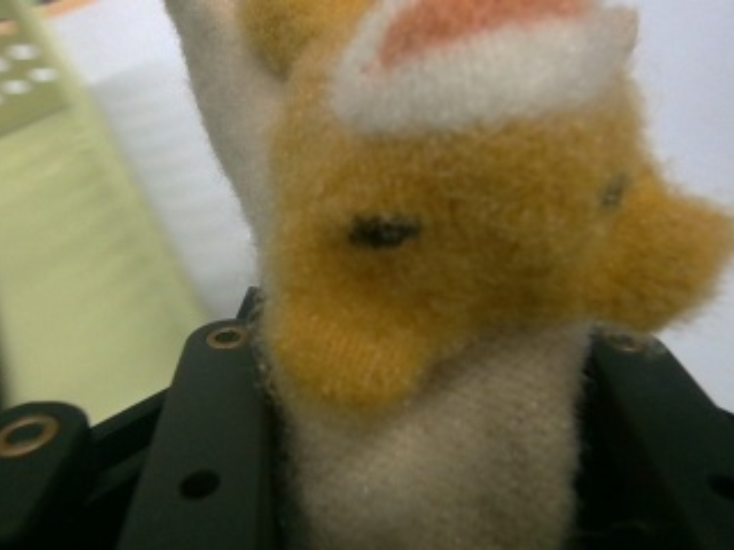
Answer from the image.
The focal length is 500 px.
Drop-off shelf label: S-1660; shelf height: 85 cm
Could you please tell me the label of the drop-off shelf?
S-1660
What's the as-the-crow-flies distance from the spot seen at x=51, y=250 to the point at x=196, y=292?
Between the spot seen at x=51, y=250 and the point at x=196, y=292, the distance is 76 millimetres.
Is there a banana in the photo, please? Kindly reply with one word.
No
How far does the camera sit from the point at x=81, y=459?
Seen from the camera, the point at x=81, y=459 lies at a depth of 62 millimetres.
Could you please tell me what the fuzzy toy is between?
The black gripper fingers
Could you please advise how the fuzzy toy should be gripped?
Please hold it gently, as its soft fabric could be squashed or pulled out of shape.
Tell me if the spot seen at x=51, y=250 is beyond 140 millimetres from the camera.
yes
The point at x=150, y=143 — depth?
Looking through the camera, the point at x=150, y=143 is about 273 millimetres away.
